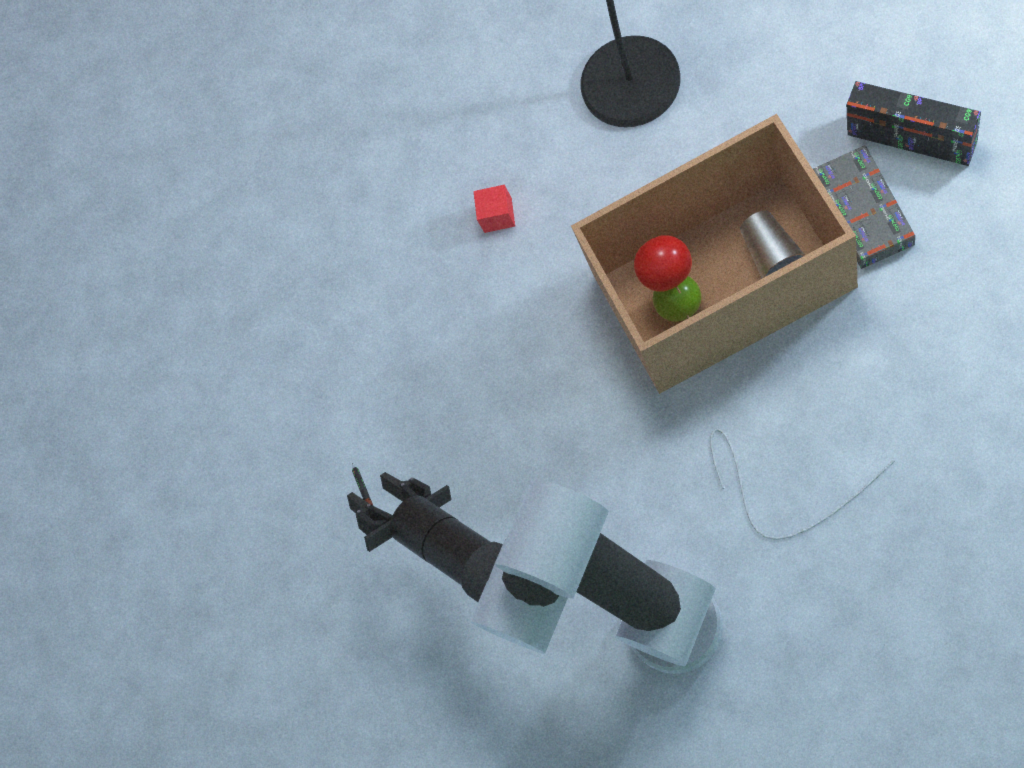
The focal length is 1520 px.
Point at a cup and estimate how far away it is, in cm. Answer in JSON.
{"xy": [769, 243], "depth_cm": 201.3}
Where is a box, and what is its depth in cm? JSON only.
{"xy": [866, 205], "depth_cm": 203.4}
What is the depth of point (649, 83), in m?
2.18
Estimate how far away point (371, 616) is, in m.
2.04
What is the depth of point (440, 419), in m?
2.11
